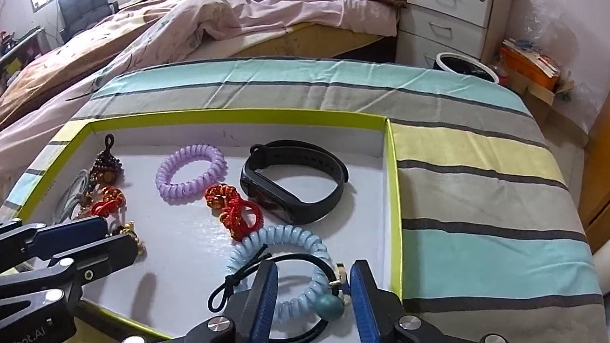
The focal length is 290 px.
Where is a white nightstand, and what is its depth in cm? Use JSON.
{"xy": [452, 13], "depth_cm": 82.3}
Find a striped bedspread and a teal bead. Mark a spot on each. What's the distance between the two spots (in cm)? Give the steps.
Striped bedspread: at (498, 253), depth ≈ 14.4 cm
Teal bead: at (330, 308), depth ≈ 12.3 cm
Offset across the image ≈ 10.6 cm
Depth offset = 14.4 - 12.3 = 2.1 cm
Total distance = sqrt(offset across the image^2 + depth offset^2) = sqrt(10.6^2 + 2.1^2) = 10.8 cm
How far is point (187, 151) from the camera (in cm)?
20.5
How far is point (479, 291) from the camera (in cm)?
13.1
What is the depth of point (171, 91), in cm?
28.8
